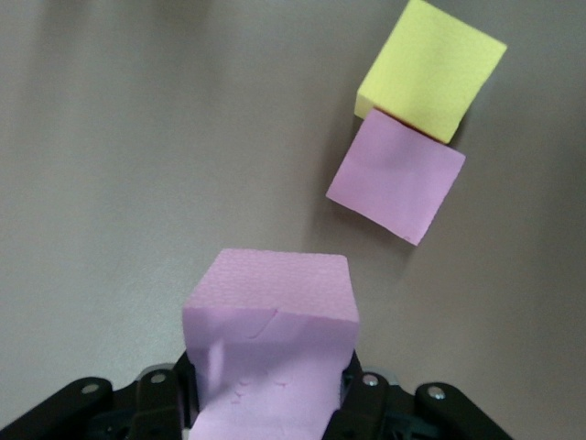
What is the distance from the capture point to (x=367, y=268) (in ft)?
0.926

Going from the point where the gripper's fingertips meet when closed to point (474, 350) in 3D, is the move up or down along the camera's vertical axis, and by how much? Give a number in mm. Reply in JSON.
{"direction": "down", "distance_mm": 42}

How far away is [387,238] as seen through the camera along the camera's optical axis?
27.8 cm

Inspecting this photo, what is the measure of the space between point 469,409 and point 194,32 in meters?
0.277

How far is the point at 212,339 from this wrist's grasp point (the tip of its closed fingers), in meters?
0.050

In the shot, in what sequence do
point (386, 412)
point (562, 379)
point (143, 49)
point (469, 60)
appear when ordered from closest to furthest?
point (386, 412)
point (469, 60)
point (143, 49)
point (562, 379)

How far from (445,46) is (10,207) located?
1.099ft

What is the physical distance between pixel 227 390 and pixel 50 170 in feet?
0.802

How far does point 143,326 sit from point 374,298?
0.192m

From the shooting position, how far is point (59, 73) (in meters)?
0.264

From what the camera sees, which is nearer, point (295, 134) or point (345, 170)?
point (345, 170)

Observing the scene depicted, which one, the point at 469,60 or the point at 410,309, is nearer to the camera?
the point at 469,60

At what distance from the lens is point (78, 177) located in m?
0.276

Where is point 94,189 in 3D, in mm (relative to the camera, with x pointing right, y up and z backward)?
(-158, 27, -277)

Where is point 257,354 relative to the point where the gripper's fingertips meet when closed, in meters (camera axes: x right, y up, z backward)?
(-0.003, 0.016, 0.039)

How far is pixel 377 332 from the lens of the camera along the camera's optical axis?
290 mm

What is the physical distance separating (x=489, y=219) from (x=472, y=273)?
45 mm

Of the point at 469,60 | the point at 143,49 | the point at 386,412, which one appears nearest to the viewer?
the point at 386,412

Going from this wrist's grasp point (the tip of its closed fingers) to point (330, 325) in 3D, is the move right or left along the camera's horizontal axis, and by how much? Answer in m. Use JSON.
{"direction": "right", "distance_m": 0.022}

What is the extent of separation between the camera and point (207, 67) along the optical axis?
26.1 centimetres

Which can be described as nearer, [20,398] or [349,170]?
[349,170]

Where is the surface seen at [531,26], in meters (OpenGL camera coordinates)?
(0.168, 0.141, -0.251)

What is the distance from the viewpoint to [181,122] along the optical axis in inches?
10.53

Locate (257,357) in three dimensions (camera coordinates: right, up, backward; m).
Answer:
(-0.013, -0.047, -0.125)

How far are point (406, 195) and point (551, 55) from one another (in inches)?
6.42

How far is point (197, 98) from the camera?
26.4 cm

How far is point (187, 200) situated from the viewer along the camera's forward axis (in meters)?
0.277
